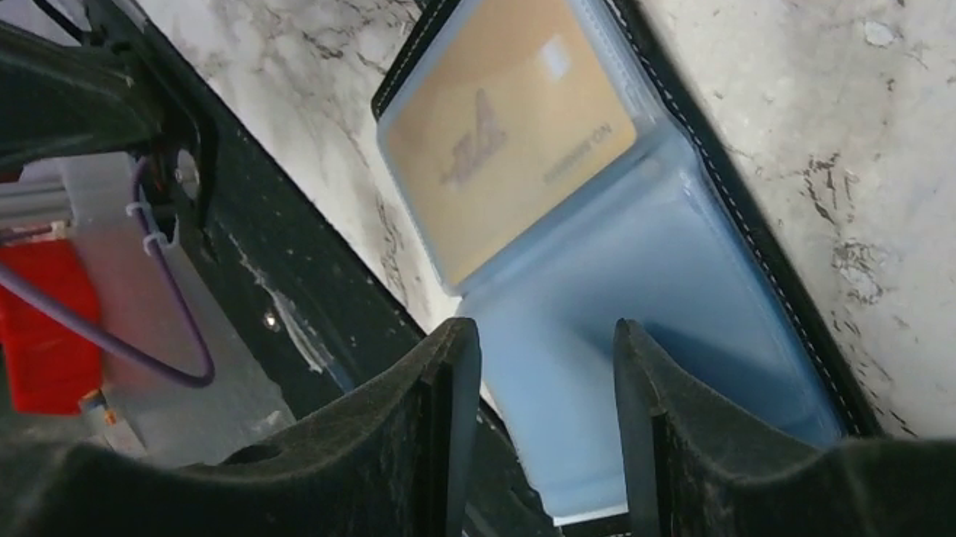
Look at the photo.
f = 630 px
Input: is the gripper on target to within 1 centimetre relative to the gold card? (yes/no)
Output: No.
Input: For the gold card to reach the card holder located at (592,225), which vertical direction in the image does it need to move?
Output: Down.
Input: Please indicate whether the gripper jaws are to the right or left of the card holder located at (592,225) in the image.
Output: Left.
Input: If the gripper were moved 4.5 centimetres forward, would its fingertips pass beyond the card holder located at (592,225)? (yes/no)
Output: Yes.
